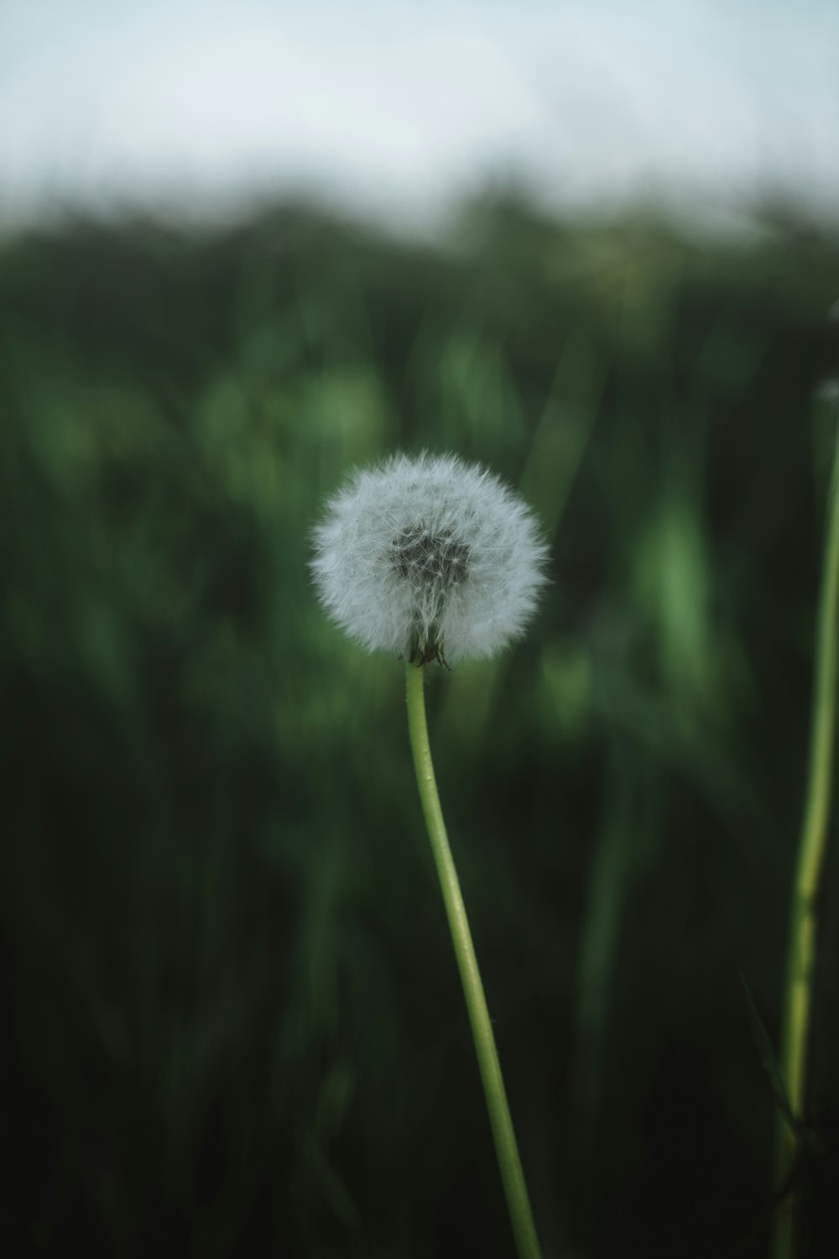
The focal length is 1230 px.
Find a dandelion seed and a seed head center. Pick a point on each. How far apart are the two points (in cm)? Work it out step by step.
Dandelion seed: pixel (428, 561), depth: about 22.0 cm
Seed head center: pixel (430, 556), depth: about 21.9 cm
Gap across the image: about 0.1 cm
Depth gap = 22.0 - 21.9 = 0.1 cm
Distance = sqrt(gap across the image^2 + depth gap^2) = sqrt(0.1^2 + 0.1^2) = 0.1 cm
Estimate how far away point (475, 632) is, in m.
0.219
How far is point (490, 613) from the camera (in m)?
0.221
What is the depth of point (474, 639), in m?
0.220
